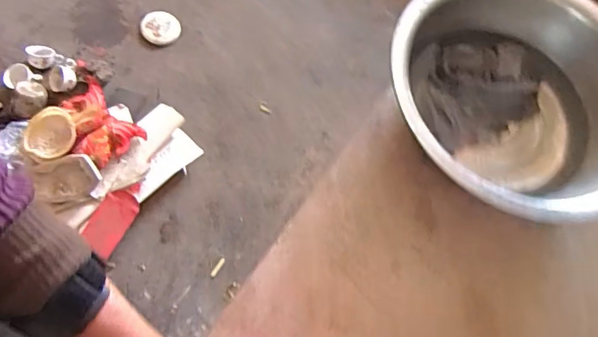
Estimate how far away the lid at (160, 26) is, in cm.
152.1
